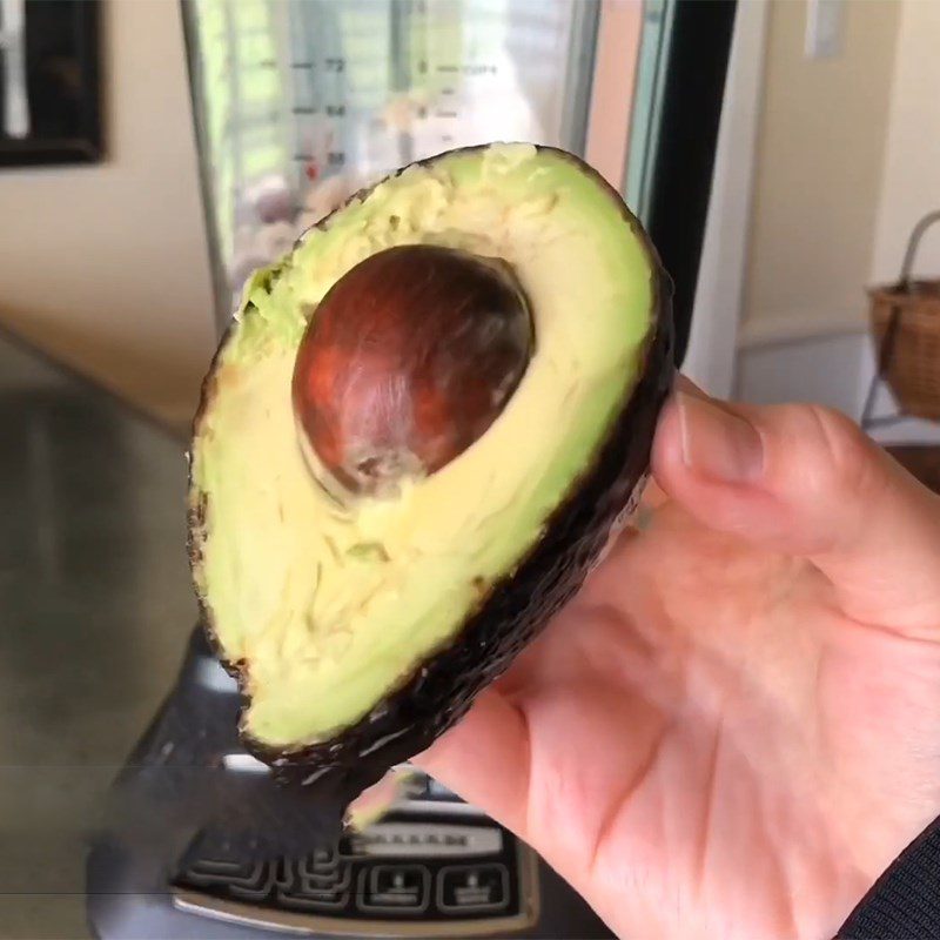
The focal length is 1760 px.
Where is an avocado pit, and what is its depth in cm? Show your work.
Position in the image: (409, 364)
Edges: (320, 463), (501, 261)
Apparent size = sqrt((501 - 320)^2 + (463 - 261)^2) = 271 px
Actual size: about 4.0 cm
Distance from the camera = focal length * actual size / apparent size = 1760 * 4.0 / 271 = 26.0 cm
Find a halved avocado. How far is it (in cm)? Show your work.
Position in the image: (457, 529)
Edges: (264, 759), (589, 167)
Apparent size = sqrt((589 - 264)^2 + (759 - 167)^2) = 675 px
Actual size: about 10.0 cm
Distance from the camera = focal length * actual size / apparent size = 1760 * 10.0 / 675 = 26.1 cm
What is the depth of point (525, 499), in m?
0.25
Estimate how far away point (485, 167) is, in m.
0.27
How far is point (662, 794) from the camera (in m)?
0.34
